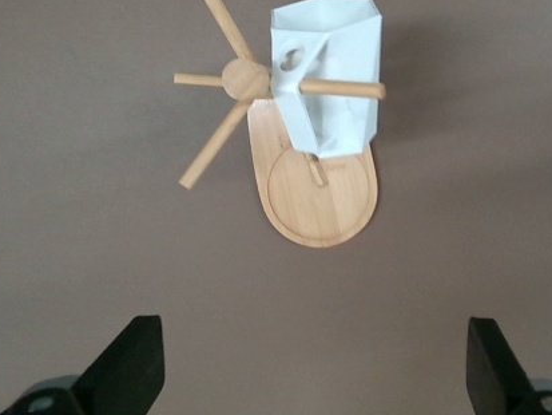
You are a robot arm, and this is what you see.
> camera to the cup located at 337,60 distance pls
I need it in cm. Round it.
~34 cm.
> what in-plane offset gets the end effector aligned with the cup located at 337,60 in the wrist cam view
I need it in cm. Round it.
Right by 0 cm; up by 11 cm.
